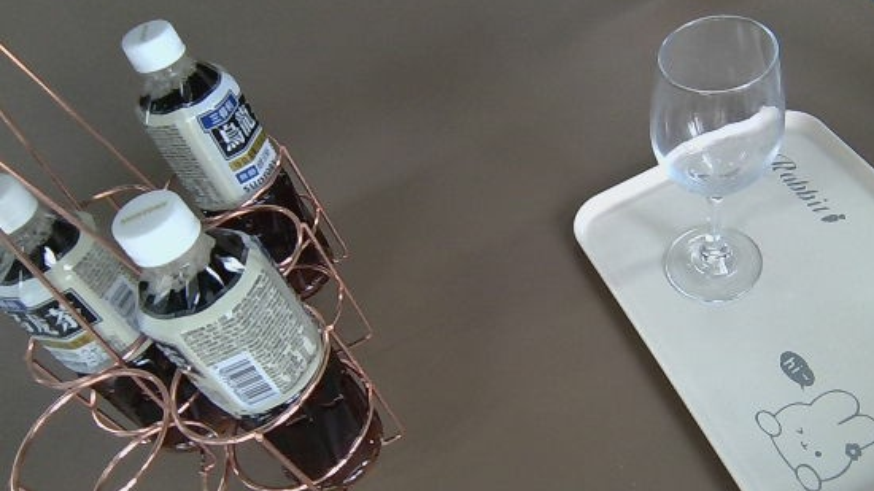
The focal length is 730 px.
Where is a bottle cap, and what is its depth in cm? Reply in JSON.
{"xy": [156, 228], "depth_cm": 31.8}
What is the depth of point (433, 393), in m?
0.543
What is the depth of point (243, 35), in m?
0.872
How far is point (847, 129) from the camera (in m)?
0.598
